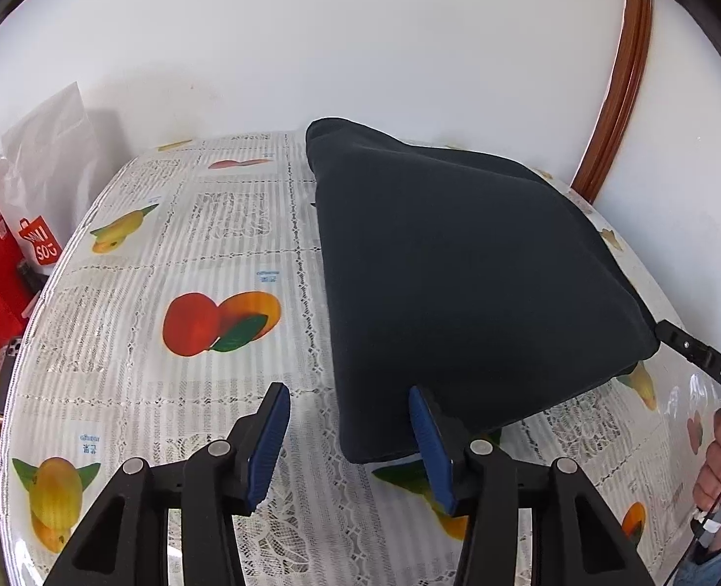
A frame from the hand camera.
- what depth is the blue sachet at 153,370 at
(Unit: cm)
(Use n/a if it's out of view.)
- n/a
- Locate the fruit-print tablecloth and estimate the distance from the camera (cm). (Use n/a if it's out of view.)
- 196,247, 21.7cm
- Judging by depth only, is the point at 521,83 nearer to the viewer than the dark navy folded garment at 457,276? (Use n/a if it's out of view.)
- Nope
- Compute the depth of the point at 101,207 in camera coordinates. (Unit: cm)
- 24.0cm
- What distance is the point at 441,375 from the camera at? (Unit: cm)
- 12.3cm
